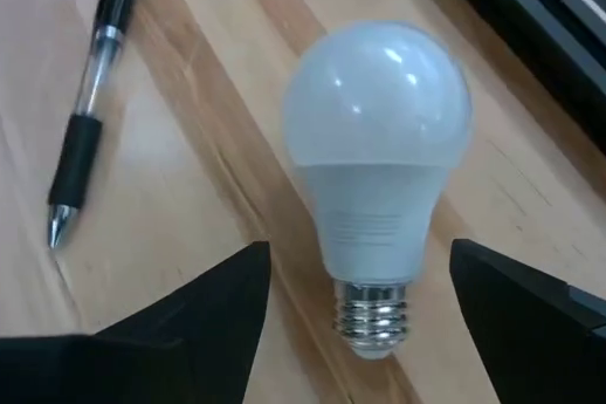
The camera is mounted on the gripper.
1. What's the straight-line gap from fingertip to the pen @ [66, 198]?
122 mm.
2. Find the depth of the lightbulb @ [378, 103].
95 mm.
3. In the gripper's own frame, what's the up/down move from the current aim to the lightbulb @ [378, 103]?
43 mm up.
